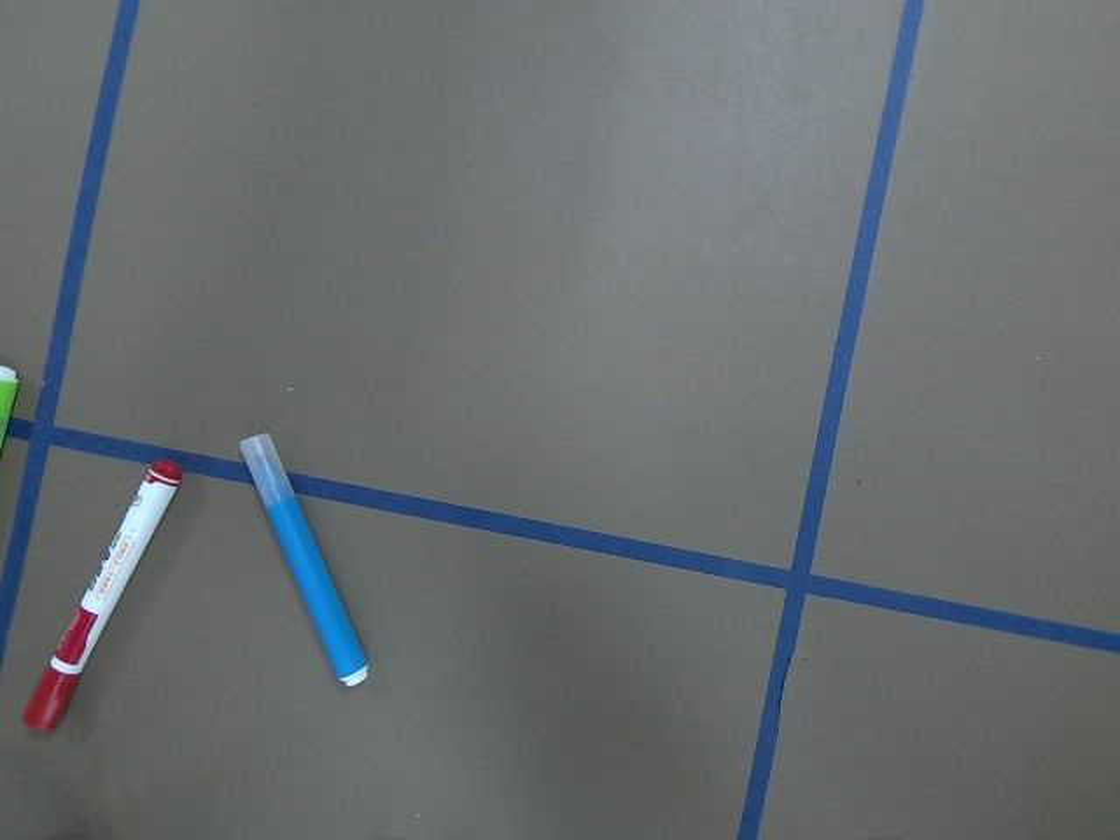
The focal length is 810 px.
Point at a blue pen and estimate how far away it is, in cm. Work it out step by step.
Location: (340, 639)
Endpoints: (252, 436), (358, 682)
Size in pixels = √((358 - 252)² + (682 - 436)²) = 268 px
Physical size ≈ 13.3 cm
Distance from the camera = focal length · physical size / size in pixels = 810 · 13.3 / 268 = 40.2 cm
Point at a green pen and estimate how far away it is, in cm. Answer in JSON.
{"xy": [9, 384], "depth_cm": 40.3}
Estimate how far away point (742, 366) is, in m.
0.421
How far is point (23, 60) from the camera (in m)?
0.416
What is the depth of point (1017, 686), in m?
0.421
